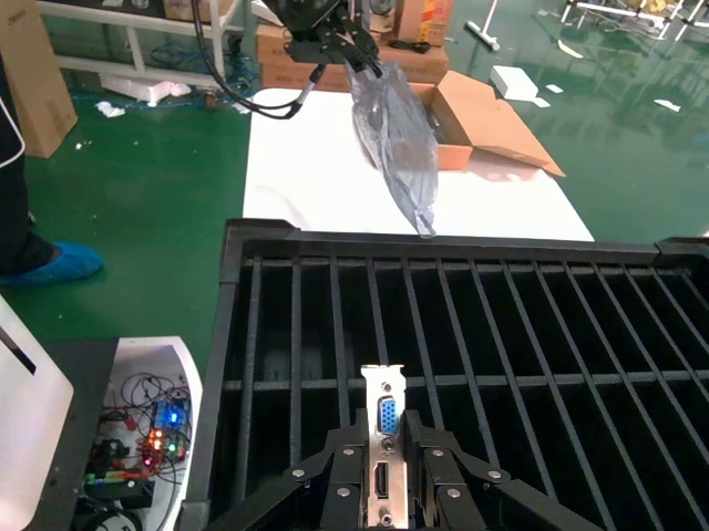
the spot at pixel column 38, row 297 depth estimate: 1.31m
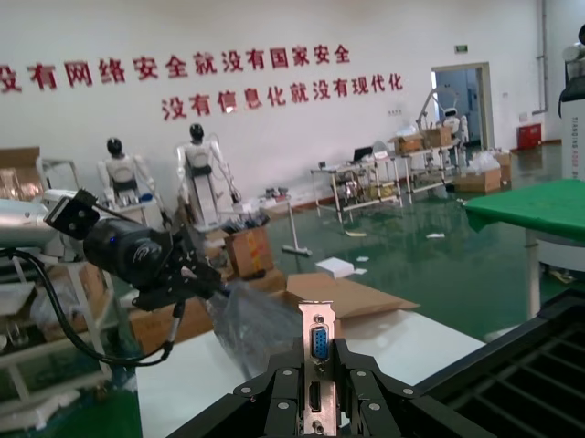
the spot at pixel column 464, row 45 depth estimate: 6.26m
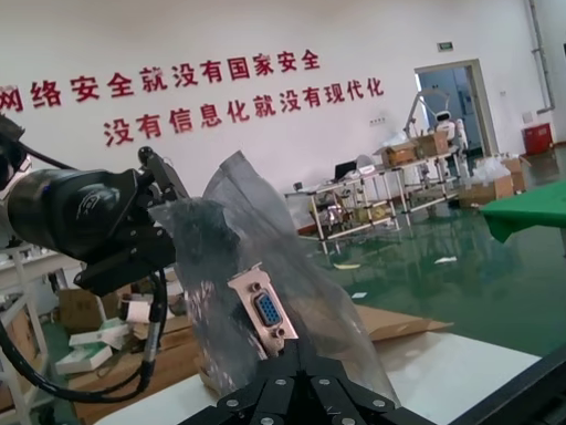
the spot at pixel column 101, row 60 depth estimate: 4.67m
